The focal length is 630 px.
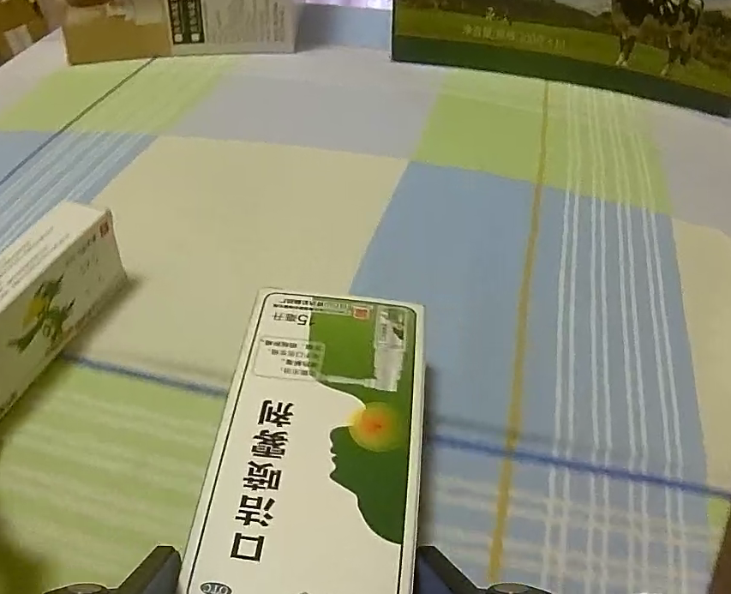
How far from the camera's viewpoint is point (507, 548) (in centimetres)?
17.9

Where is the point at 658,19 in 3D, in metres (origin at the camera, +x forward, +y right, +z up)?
(0.406, 0.216, 0.210)

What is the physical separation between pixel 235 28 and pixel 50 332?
31.3cm

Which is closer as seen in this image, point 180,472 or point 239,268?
point 180,472

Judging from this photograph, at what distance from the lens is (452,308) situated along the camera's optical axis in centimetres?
25.7

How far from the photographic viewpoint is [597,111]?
42.0 cm

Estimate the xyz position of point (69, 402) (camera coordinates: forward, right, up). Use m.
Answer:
(0.211, -0.106, -0.036)

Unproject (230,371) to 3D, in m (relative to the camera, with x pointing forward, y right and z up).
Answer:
(0.226, -0.049, -0.026)

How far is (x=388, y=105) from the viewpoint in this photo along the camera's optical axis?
0.396 meters

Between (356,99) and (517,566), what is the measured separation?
1.015 ft

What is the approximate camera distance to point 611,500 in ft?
0.634

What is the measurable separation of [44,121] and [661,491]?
40.9 centimetres

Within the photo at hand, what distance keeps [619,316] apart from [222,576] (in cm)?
20.2

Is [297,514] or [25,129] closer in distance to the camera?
[297,514]

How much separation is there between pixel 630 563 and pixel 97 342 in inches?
8.15

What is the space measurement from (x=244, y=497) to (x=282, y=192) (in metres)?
0.205

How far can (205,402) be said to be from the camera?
0.704ft

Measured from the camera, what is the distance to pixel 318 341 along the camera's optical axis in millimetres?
171

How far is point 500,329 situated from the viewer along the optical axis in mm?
249

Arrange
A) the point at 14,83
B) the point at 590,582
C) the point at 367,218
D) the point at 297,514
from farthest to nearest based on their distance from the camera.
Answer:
the point at 14,83, the point at 367,218, the point at 590,582, the point at 297,514

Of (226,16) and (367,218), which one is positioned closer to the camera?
(367,218)

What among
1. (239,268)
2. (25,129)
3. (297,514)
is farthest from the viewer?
(25,129)

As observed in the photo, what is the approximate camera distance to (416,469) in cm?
14.5
